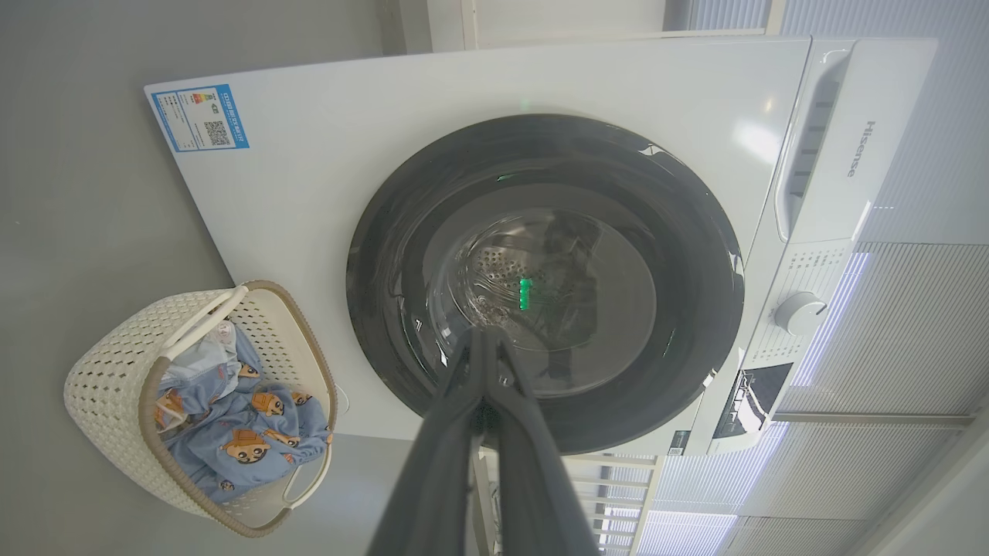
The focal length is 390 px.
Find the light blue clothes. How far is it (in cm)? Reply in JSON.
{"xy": [248, 432], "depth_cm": 45.3}
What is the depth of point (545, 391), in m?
0.545
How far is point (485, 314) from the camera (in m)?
0.545
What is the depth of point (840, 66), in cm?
30.9
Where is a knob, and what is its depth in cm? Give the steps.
Pixel: (800, 313)
Edges: (786, 331), (814, 295)
Size in pixels = √((814 − 786)² + (331 − 295)²) = 46 px
Real size ≈ 5.0 cm
Depth = focal length × real size / size in pixels = 390 × 5.0 / 46 = 42.4 cm
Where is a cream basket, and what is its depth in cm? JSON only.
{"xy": [109, 379], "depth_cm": 32.8}
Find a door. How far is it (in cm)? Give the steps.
Pixel: (386, 255)
Edges: (356, 227), (738, 329)
Size in pixels = √((738 − 356)² + (329 − 227)²) = 395 px
Real size ≈ 44.2 cm
Depth = focal length × real size / size in pixels = 390 × 44.2 / 395 = 43.6 cm
